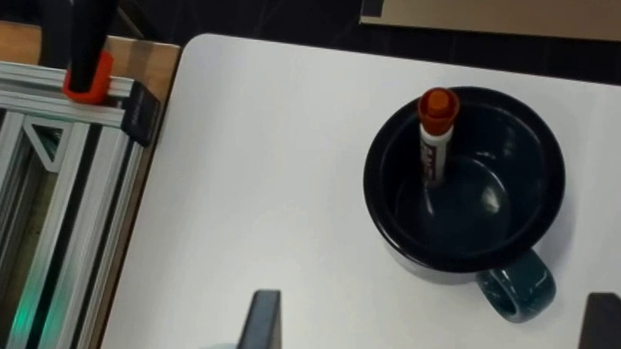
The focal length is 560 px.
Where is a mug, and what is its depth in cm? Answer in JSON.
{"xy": [461, 228], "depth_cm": 37.2}
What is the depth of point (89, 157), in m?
0.391
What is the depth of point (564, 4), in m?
1.240
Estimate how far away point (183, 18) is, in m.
1.350
